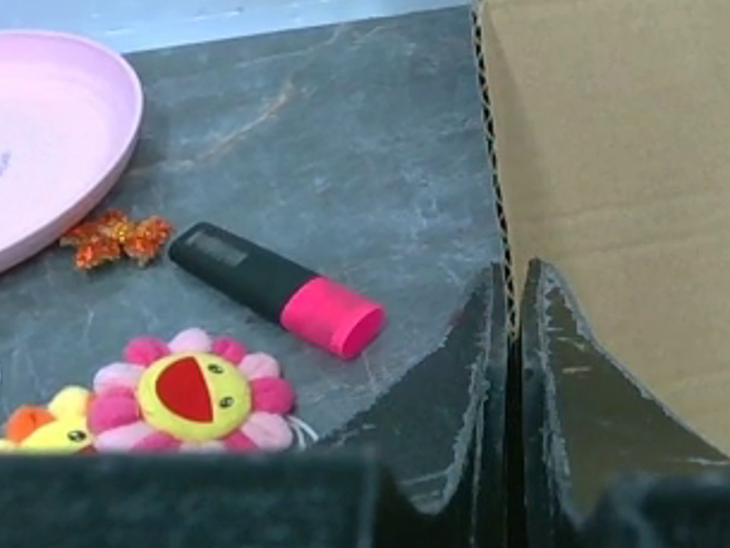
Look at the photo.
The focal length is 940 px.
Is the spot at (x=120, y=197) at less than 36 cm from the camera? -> no
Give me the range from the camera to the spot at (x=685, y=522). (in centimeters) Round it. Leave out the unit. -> 3
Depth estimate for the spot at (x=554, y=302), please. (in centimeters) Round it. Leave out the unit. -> 12
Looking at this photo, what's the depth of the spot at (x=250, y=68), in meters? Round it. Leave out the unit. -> 0.54
